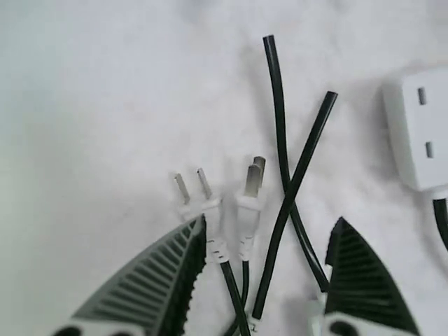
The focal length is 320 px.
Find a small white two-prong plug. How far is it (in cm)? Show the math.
Pixel: (250, 199)
Edge pixels: (237, 208), (262, 208)
Size in pixels = 262 - 237 = 25 px
True size ≈ 1.3 cm
Distance = focal length · true size / size in pixels = 320 · 1.3 / 25 = 16.6 cm
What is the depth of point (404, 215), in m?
0.157
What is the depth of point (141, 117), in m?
0.170
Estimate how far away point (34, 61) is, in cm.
17.5
